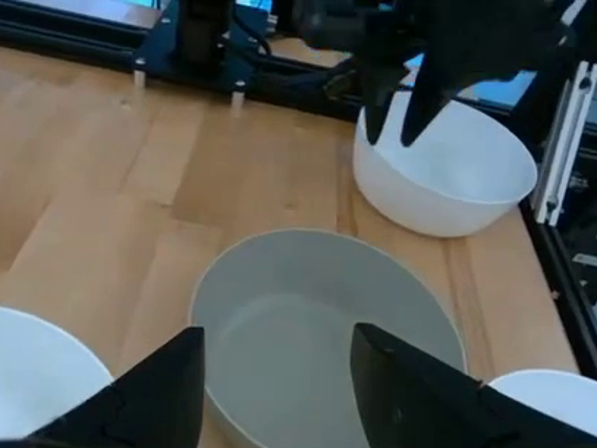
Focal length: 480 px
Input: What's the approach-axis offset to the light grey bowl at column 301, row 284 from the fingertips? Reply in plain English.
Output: Looks like 214 millimeters.
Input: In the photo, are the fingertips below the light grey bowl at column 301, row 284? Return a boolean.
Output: True.
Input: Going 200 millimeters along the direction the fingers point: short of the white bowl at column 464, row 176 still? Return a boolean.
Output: true
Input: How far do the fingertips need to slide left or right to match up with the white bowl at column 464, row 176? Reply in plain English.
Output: That's 215 millimeters to the right.
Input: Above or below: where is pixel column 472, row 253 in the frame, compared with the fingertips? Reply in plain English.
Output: Pixel column 472, row 253 appears above the fingertips in the frame.
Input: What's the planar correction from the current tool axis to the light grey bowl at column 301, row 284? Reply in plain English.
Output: It's 38 millimeters to the right and 69 millimeters down in the gripper's frame.
